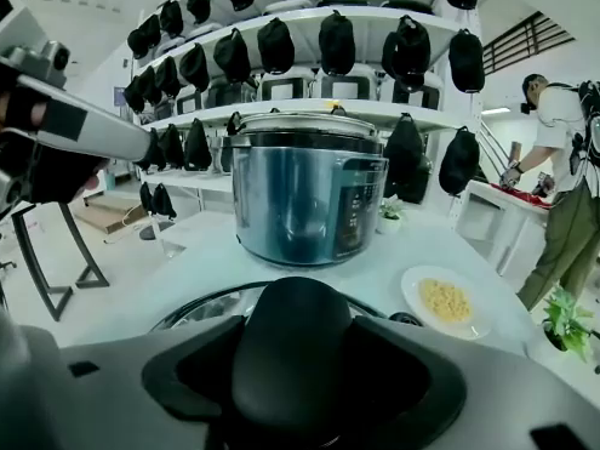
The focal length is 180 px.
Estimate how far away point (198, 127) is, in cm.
79.9
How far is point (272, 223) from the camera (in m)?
0.229
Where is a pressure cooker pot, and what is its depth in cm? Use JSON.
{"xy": [308, 176], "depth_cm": 19.7}
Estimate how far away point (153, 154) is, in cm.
91.1
